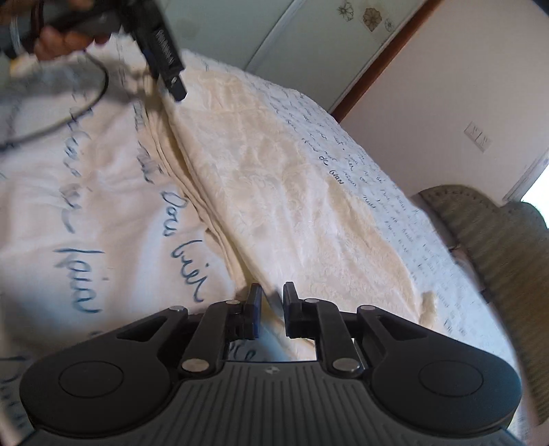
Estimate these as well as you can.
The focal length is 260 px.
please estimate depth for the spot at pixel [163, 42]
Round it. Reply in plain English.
The depth is 18 centimeters.
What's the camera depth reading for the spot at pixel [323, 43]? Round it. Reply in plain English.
Looks like 105 centimeters.
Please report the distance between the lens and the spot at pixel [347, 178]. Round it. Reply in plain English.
Approximately 44 centimeters.
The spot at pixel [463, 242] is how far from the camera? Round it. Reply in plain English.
Estimated at 114 centimeters.
